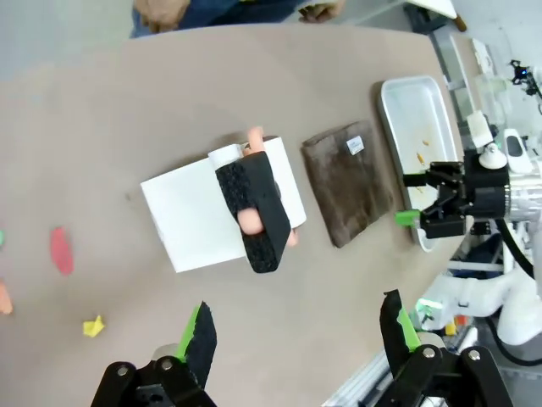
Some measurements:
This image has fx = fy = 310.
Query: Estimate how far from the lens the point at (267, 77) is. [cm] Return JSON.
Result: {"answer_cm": 39.5}
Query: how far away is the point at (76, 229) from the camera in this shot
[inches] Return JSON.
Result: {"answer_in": 10.2}
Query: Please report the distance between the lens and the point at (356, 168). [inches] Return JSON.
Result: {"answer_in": 18.7}
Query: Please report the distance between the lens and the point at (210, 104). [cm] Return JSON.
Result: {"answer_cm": 34.8}
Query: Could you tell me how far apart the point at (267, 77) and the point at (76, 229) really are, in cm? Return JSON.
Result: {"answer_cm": 30.4}
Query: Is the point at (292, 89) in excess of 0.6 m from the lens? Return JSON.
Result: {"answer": false}
